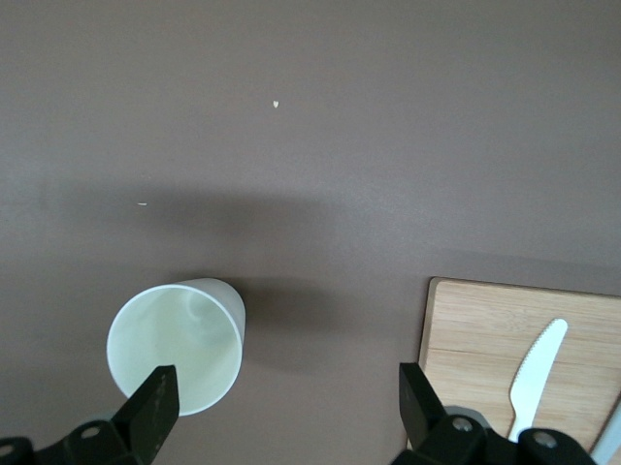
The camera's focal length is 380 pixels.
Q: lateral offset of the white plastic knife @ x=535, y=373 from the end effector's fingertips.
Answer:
Right by 18.0 centimetres
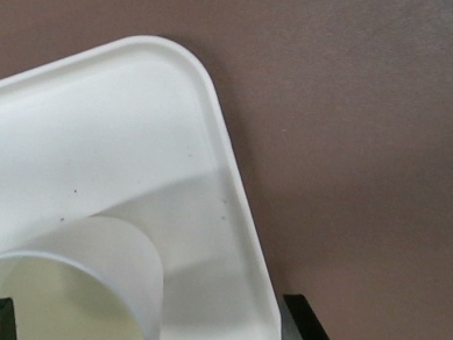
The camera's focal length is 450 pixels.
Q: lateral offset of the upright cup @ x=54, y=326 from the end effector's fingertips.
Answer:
Left by 4.5 centimetres
